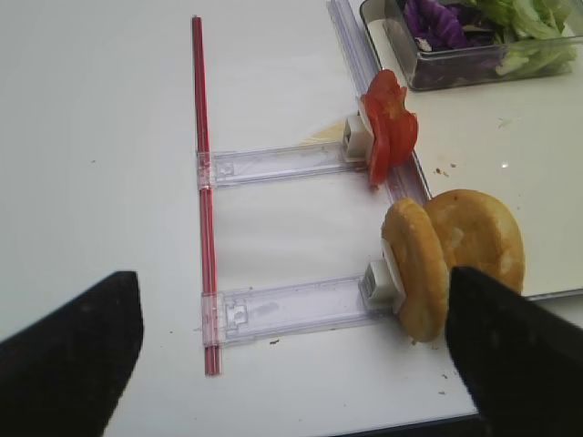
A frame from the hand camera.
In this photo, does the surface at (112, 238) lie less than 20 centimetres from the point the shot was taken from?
No
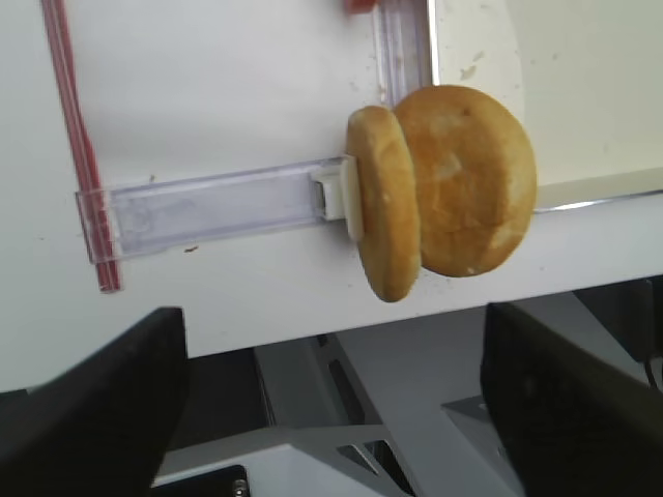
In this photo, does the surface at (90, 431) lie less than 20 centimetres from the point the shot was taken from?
Yes
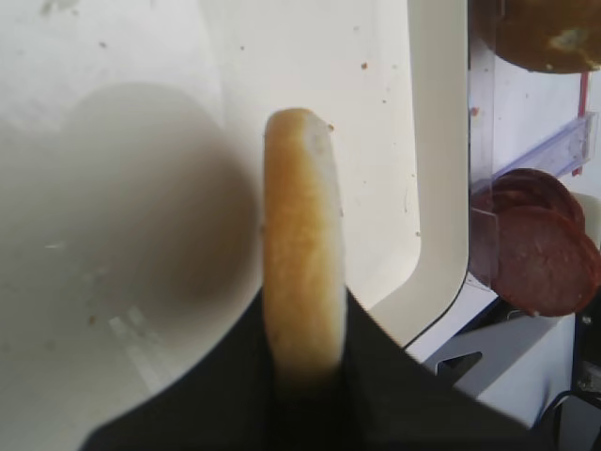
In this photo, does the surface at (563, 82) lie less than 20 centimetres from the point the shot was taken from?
No
